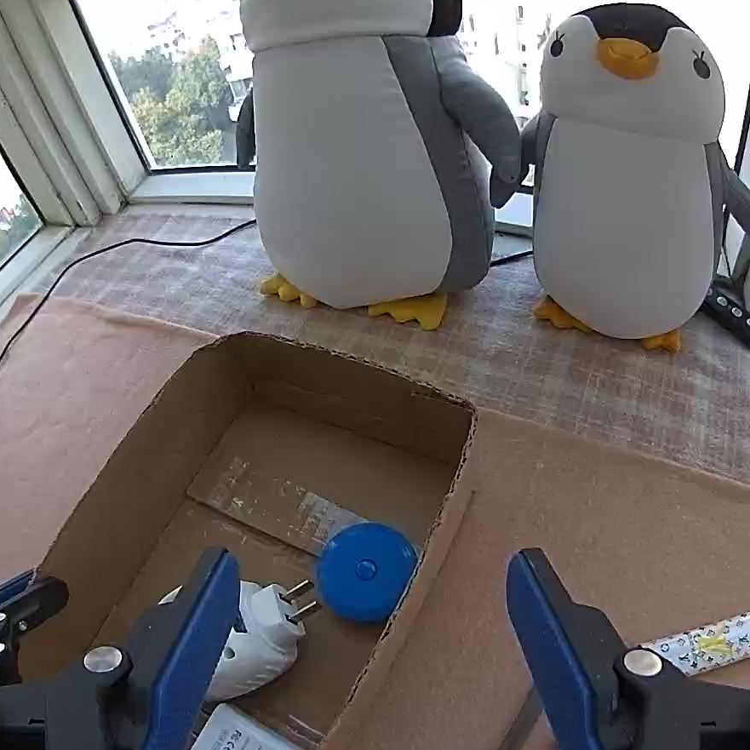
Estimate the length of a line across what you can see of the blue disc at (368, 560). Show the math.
Real span: about 4.9 cm
Opposite edges: (341, 615), (386, 525)
Span in the image = sqrt((386 - 341)^2 + (615 - 525)^2) = 101 px
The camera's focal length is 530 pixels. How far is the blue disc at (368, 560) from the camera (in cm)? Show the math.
Depth = focal length * real span / span in the image = 530 * 4.9 / 101 = 25.7 cm
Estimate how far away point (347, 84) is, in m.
0.251
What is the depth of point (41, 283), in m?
0.518
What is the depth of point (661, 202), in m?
0.234
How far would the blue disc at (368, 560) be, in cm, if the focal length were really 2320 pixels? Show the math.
Depth = focal length * real span / span in the image = 2320 * 4.9 / 101 = 112.6 cm
